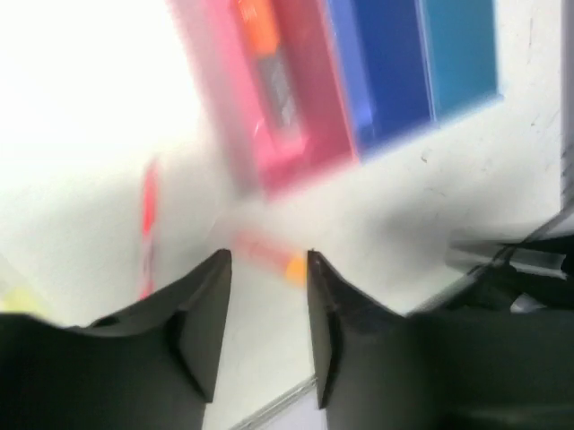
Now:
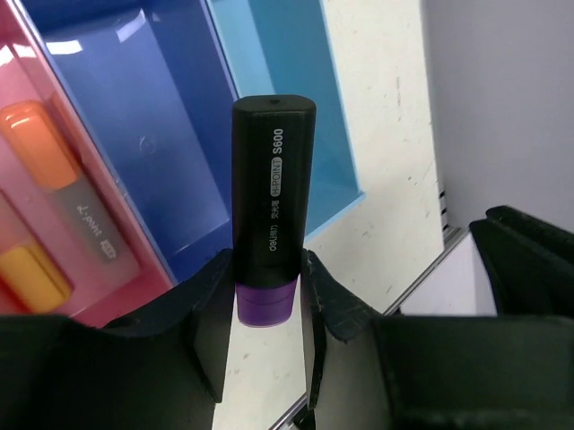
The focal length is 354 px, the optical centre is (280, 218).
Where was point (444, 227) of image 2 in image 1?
[562, 192]
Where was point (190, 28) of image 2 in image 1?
out of view
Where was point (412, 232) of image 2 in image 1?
[528, 183]
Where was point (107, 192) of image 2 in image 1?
[302, 53]
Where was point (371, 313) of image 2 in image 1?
on the gripper
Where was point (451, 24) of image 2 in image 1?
out of view
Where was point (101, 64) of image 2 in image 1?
out of view
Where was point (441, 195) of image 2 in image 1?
[562, 157]
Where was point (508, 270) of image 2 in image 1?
moved
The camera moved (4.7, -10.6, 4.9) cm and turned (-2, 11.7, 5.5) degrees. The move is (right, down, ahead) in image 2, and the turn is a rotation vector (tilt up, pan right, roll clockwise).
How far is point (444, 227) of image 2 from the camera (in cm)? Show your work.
In image 1: (562, 192)
Lens distortion: small
Without the rotation = (562, 192) rotated by (2, -11.7, -5.5) degrees = (456, 163)
Shift in y = 163 - 227 = -64 px
Pixels from centre = 163 - 218 = -55 px
Depth = (focal length · move down - pixels from centre · move ahead) / shift = (354 · (-10.6) - (-55) · 4.9) / (-64) = (-3752.4 - (-269.5)) / (-64) = -3482.9 / (-64) = 54.4 cm
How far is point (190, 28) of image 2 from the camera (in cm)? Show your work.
In image 1: out of view, so can't triangulate
Estimated depth ≈ 18.1 cm
